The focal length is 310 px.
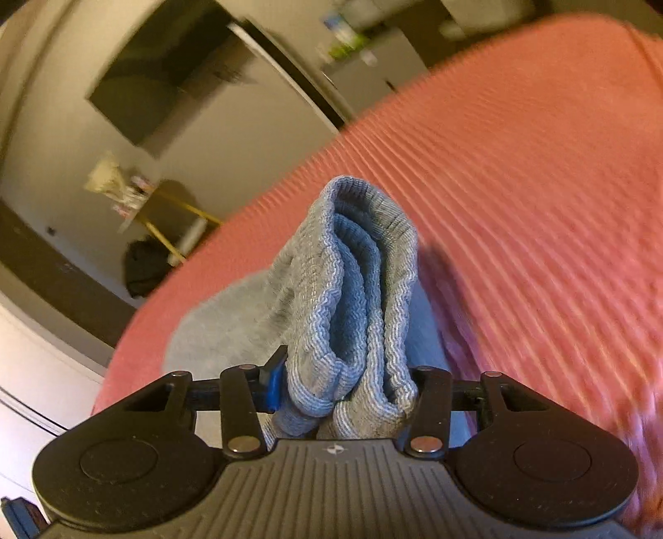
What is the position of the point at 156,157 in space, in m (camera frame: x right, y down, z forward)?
(-1.199, -0.848, 1.708)

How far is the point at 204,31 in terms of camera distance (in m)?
1.150

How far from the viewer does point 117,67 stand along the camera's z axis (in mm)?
1151

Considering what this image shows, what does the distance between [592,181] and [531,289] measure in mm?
121

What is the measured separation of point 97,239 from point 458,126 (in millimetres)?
2750

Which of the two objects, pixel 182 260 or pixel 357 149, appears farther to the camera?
pixel 182 260

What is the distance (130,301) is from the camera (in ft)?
8.224

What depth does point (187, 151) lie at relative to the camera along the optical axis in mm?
1723

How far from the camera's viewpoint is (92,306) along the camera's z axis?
243.9 cm

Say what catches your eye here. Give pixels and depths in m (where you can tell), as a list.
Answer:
- bedspread [539, 166]: 0.229 m
- pants [361, 290]

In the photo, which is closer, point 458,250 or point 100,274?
point 458,250

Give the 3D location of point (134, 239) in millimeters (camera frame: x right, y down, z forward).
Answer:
(-1595, -363, 2087)

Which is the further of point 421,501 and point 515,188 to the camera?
point 515,188

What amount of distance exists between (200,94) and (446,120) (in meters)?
1.742

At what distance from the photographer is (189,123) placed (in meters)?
1.599

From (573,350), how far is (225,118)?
78.34 inches

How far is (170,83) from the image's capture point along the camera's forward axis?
132.4 cm

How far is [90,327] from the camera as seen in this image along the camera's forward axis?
2619mm
